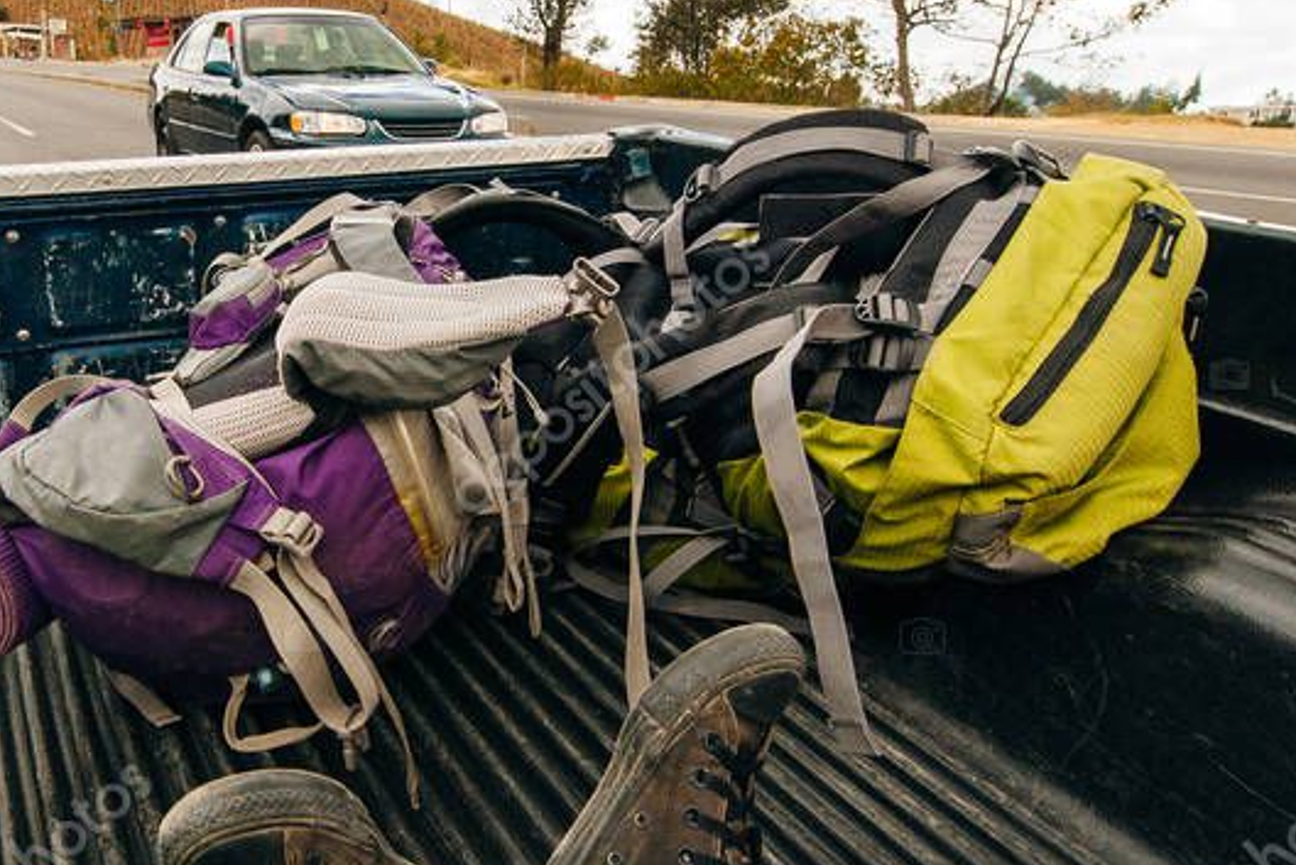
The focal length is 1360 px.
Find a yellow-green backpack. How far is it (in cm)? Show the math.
Position in the image: (937, 381)
Endpoints: (616, 481), (1201, 265)
Size in the image = √((1201 − 616)² + (481 − 265)²) = 624 px
Physical size ≈ 45.5 cm
Distance from the camera = focal length × physical size ÷ size in the image = 1360 × 45.5 ÷ 624 = 99.2 cm
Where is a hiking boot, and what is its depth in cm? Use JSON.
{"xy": [665, 824], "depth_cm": 79.9}
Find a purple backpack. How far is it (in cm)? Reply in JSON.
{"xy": [268, 481], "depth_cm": 96.2}
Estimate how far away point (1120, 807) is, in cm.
96.2
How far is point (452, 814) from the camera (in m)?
1.005
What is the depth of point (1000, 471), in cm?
92.1
